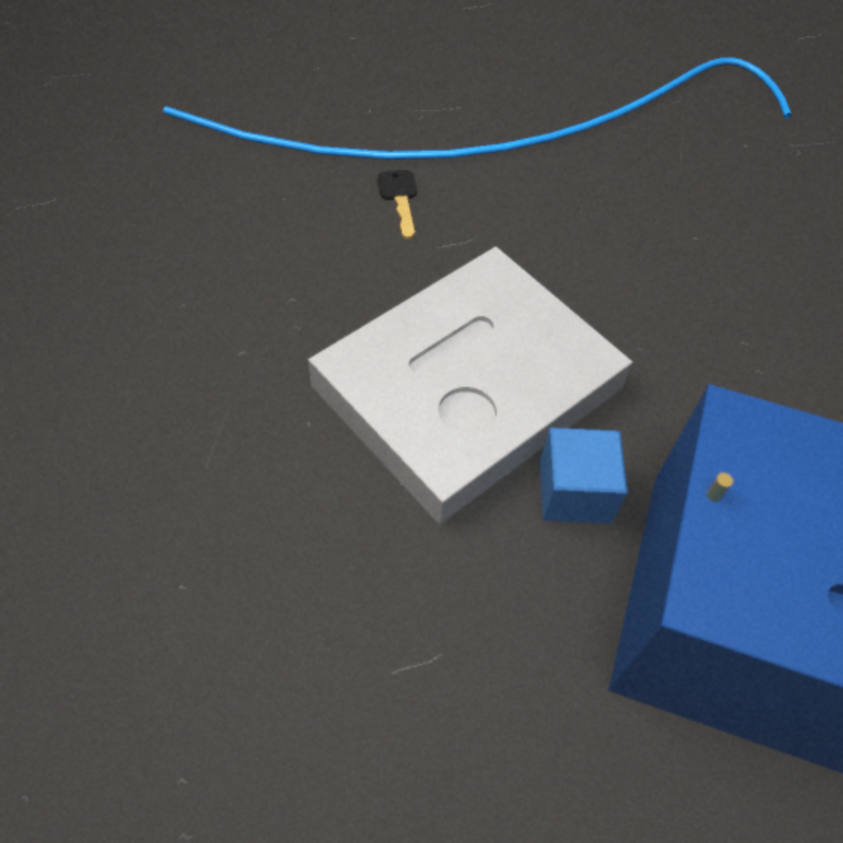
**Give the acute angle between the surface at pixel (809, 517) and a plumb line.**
90°

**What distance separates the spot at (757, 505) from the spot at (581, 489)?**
7.7 cm

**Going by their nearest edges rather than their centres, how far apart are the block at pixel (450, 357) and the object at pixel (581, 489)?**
0.5 cm

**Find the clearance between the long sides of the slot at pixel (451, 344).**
1.2 cm

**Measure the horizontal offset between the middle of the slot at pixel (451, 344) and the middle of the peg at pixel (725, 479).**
14.4 cm

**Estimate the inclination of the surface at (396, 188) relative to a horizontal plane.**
1°

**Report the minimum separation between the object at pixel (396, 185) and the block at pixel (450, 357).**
4.9 cm

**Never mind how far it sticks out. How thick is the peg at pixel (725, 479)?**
0.6 cm

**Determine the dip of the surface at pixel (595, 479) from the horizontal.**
0°

